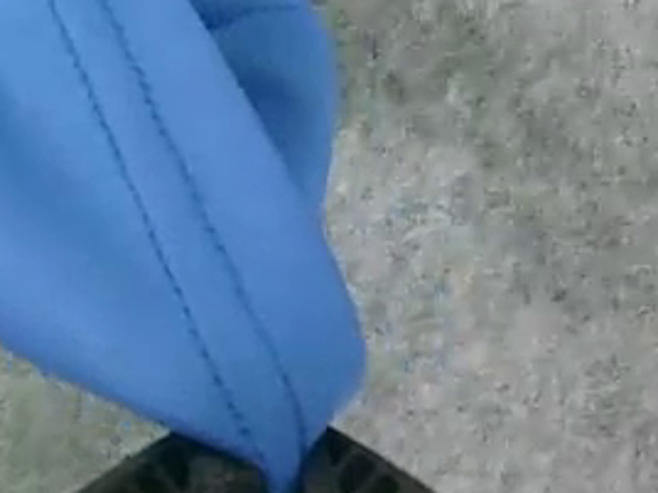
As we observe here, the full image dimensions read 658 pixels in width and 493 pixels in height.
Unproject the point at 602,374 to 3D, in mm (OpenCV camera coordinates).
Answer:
(62, 29, 249)

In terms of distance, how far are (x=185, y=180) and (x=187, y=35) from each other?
18mm

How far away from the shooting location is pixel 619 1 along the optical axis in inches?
8.97

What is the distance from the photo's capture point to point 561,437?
25.1cm

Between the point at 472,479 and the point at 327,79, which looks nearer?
the point at 327,79

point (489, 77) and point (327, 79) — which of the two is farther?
point (489, 77)

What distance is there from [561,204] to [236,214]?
12.0 centimetres

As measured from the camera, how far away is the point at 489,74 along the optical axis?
22.9cm

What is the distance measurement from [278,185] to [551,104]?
0.359 ft

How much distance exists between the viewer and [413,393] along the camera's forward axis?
244 millimetres

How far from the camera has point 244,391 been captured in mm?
131

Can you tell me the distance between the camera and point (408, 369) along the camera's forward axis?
242 millimetres

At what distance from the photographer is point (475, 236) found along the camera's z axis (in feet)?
0.777

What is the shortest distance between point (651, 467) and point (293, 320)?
0.151 metres

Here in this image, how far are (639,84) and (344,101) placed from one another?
6.3cm

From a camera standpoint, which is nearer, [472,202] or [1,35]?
[1,35]

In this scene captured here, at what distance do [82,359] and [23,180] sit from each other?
2.2 centimetres

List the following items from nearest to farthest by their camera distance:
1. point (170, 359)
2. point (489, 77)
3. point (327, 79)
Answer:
point (170, 359) → point (327, 79) → point (489, 77)

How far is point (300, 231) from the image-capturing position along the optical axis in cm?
13.9

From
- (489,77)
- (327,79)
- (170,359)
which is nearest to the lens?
(170,359)

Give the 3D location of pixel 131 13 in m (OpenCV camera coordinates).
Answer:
(-0.024, -0.028, 0.133)

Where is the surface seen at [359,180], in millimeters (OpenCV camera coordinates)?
(6, -14, 231)

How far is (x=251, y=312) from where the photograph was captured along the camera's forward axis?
133 millimetres
